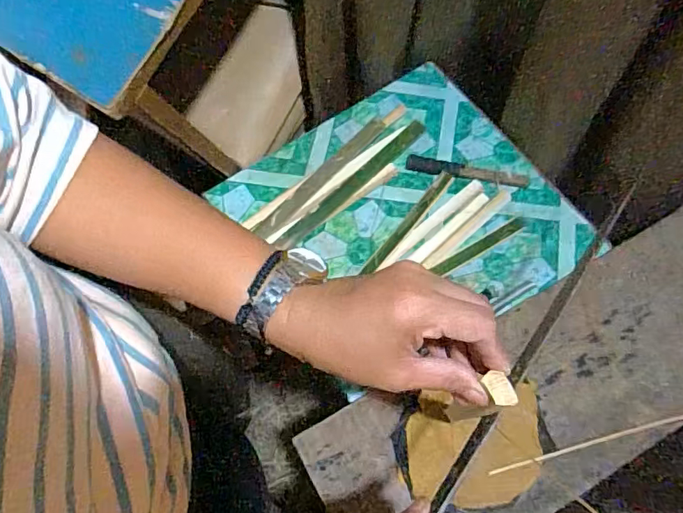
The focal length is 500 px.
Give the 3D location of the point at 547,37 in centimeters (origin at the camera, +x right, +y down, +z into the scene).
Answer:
(27.5, -29.2, 66.4)

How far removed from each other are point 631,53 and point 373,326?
0.569 metres

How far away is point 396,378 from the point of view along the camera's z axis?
0.283 m

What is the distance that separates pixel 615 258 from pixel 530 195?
139 millimetres

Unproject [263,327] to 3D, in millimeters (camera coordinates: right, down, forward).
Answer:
(-46, 43, 297)

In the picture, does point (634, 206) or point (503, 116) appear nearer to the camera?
point (634, 206)

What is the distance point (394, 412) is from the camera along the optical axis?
589 millimetres

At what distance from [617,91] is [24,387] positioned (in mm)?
715

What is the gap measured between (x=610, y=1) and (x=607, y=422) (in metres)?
0.503

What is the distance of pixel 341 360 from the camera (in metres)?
0.285

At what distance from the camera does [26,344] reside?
8.60 inches

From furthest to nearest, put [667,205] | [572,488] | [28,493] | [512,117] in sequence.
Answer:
[512,117]
[667,205]
[572,488]
[28,493]

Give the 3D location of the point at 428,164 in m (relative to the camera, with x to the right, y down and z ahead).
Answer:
(0.127, -0.133, 0.721)

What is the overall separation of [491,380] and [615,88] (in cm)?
53.8

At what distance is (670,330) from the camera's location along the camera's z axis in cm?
63.1

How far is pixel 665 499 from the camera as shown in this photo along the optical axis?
57.0 centimetres

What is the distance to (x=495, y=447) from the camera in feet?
1.860

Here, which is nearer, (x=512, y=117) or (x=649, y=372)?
(x=649, y=372)

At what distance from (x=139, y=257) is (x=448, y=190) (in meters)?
0.487

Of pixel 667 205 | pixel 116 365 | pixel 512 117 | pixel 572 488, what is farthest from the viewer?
pixel 512 117

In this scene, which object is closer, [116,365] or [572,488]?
[116,365]

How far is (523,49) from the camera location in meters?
0.687

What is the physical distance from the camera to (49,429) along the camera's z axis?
8.84 inches
